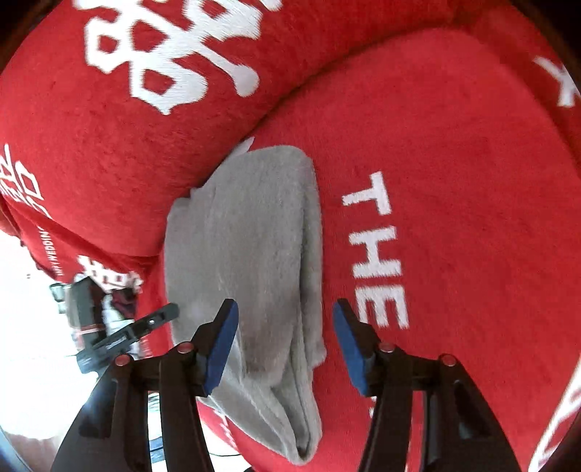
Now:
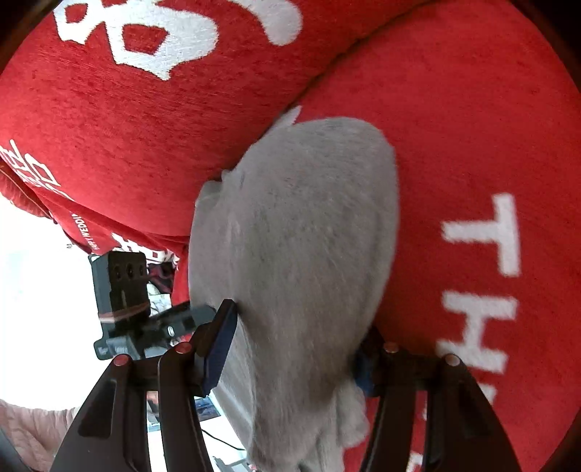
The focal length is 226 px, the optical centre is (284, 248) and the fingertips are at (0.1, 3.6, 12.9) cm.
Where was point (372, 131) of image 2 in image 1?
[300, 152]
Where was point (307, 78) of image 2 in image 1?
[258, 118]
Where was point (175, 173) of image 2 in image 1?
[154, 190]
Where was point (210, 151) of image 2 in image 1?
[185, 172]
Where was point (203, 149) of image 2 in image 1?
[179, 170]
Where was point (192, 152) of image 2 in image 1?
[171, 172]
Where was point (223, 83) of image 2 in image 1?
[204, 121]
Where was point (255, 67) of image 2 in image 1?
[226, 111]
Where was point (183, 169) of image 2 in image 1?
[161, 186]
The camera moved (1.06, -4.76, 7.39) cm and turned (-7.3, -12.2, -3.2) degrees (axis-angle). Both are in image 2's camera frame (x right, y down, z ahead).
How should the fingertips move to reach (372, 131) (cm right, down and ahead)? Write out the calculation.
Match in image 1: (300, 152)
Lens distortion: too large to triangulate
Depth ≈ 11.2 cm
Right of the camera ≈ 5.1 cm
Down from the camera ≈ -6.9 cm
From the fingertips = (right, down, depth) - fingertips = (5.1, -6.9, 11.2) - (0.1, 3.6, 12.9) = (5.0, -10.5, -1.7) cm
Is that point where the fingertips would close? no
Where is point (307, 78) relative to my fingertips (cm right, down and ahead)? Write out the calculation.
Match in image 1: (258, 118)
Lens distortion: too large to triangulate
Depth ≈ 15.5 cm
Right of the camera ≈ 2.0 cm
Down from the camera ≈ -14.8 cm
From the fingertips = (right, down, depth) - fingertips = (2.0, -14.8, 15.5) - (0.1, 3.6, 12.9) = (1.9, -18.4, 2.6) cm
Is that point where the fingertips would close? no
